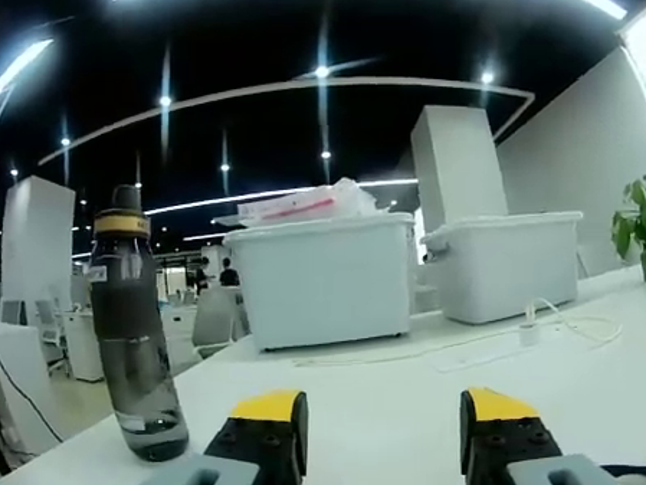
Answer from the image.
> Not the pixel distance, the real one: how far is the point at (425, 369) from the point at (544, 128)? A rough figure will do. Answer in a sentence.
They're about 3.7 metres apart.
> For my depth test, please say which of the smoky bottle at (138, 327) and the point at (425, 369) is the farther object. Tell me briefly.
The point at (425, 369), I'd say.
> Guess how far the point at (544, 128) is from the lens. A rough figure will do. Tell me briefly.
2.7 metres from the camera.
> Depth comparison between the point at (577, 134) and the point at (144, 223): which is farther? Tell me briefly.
The point at (577, 134), I'd say.
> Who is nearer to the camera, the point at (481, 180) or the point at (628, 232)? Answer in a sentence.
The point at (628, 232) is closer to the camera.
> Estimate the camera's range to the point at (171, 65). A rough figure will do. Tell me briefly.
2.4 metres, roughly.
